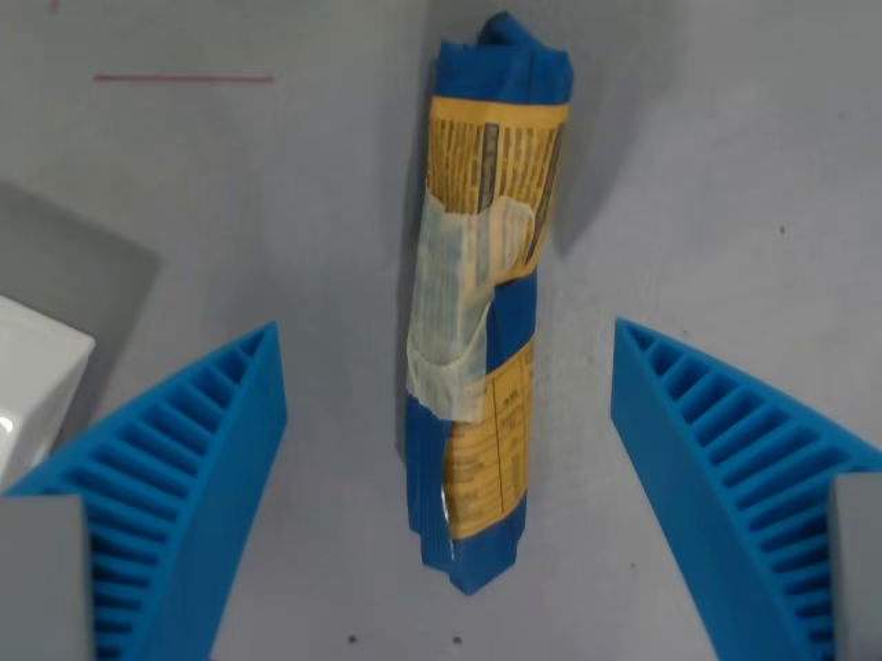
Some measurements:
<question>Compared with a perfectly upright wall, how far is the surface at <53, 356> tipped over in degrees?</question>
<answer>1</answer>
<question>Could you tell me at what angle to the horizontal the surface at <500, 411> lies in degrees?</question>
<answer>48</answer>
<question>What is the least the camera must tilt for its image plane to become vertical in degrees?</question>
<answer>66</answer>
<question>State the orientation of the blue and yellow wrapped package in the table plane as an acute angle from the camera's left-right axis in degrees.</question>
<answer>88</answer>
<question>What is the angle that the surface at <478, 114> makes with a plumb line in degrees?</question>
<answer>48</answer>
